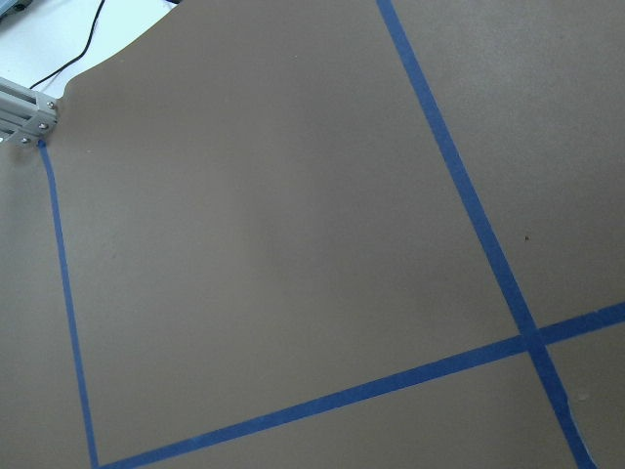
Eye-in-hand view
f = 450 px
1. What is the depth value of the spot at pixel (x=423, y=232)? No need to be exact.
approx. 31 cm
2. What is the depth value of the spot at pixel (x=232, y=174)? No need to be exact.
approx. 39 cm
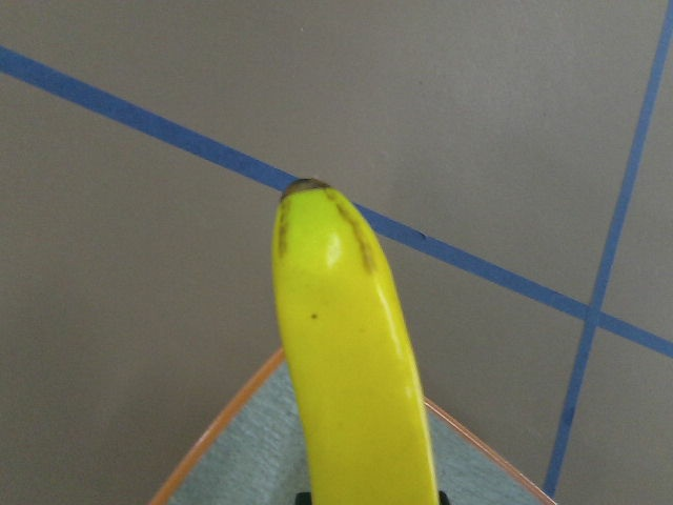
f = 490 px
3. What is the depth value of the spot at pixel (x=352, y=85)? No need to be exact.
approx. 26 cm
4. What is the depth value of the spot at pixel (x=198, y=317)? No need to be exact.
approx. 23 cm
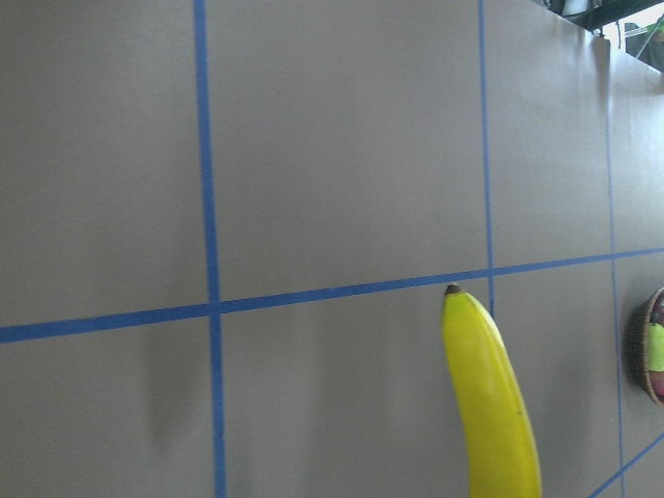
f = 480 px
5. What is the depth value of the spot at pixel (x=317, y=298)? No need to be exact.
approx. 46 cm
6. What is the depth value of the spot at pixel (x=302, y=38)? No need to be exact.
approx. 45 cm
